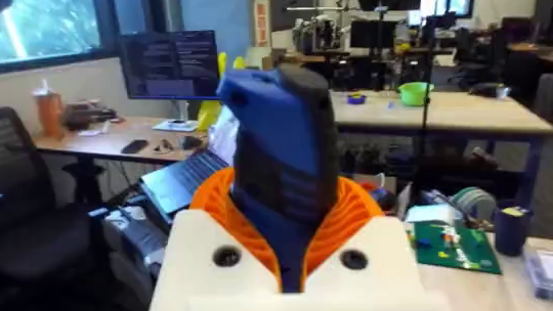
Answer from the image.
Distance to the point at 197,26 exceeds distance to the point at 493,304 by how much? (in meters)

2.24

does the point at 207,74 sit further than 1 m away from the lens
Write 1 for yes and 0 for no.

1

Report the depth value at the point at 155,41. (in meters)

1.96

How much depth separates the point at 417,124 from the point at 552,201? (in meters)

0.66

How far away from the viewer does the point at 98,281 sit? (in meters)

2.04

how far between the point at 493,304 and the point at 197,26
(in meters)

2.77

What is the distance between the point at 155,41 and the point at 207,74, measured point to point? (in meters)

0.34

